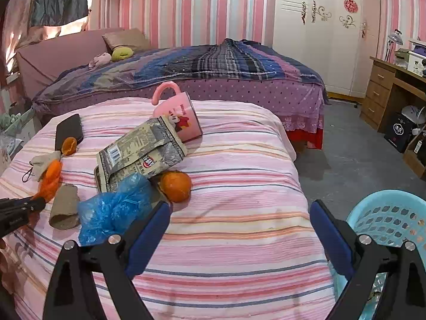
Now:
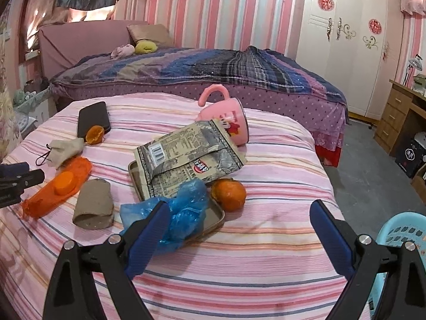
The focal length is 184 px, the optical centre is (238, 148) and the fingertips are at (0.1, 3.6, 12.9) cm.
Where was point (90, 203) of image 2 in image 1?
[61, 206]
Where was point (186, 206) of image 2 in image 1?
[124, 198]
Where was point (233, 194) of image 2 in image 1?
[175, 185]
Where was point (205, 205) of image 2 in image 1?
[146, 196]
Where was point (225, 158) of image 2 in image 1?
[169, 151]
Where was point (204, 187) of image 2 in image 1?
[143, 180]
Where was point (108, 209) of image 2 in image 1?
[75, 210]
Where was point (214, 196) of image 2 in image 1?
[161, 188]
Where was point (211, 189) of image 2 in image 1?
[160, 182]
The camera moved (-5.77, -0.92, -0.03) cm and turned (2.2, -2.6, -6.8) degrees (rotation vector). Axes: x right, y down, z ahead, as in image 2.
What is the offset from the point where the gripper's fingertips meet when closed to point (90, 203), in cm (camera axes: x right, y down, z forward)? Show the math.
In image 1: (61, 206)
Lens distortion: too large to triangulate
Estimated depth ≈ 14.0 cm
Right of the camera ≈ -15.7 cm
Down from the camera ≈ 5.7 cm
Offset = (right, down, depth) - fingertips = (-15.7, 5.7, 14.0) - (0.1, 3.6, 12.9) = (-15.8, 2.1, 1.1) cm
Between the fingers? no
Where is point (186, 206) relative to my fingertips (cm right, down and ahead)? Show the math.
In image 1: (124, 198)
Lens distortion: too large to triangulate
Estimated depth ≈ 14.3 cm
Right of the camera ≈ -4.4 cm
Down from the camera ≈ 4.8 cm
Offset = (right, down, depth) - fingertips = (-4.4, 4.8, 14.3) - (0.1, 3.6, 12.9) = (-4.5, 1.2, 1.4) cm
Between the fingers? maybe
